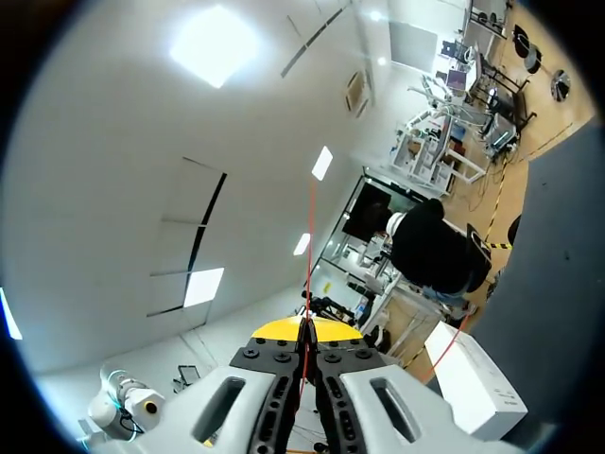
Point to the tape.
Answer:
(310, 246)

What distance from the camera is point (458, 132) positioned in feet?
11.127

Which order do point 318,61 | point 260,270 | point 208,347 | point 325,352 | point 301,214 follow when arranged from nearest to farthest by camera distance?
point 325,352, point 318,61, point 208,347, point 260,270, point 301,214

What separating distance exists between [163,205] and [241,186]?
991 mm

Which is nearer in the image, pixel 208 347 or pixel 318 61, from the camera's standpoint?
pixel 318 61

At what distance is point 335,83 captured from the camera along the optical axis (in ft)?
8.393

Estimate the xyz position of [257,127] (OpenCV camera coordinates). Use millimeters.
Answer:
(-540, -1123, 1892)

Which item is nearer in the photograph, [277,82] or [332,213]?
[277,82]

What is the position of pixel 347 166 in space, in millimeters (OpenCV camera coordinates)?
(1028, -1676, 4922)

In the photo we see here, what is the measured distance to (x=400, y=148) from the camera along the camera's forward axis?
3.902m

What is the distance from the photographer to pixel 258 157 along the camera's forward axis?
2178 mm

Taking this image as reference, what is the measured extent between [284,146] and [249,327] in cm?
314.3

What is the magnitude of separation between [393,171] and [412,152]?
682 mm

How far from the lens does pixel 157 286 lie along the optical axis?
1620 millimetres

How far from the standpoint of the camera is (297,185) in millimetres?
3349

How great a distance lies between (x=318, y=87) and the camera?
2297 millimetres

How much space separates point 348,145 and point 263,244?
9.734 ft

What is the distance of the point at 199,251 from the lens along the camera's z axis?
2.049 metres
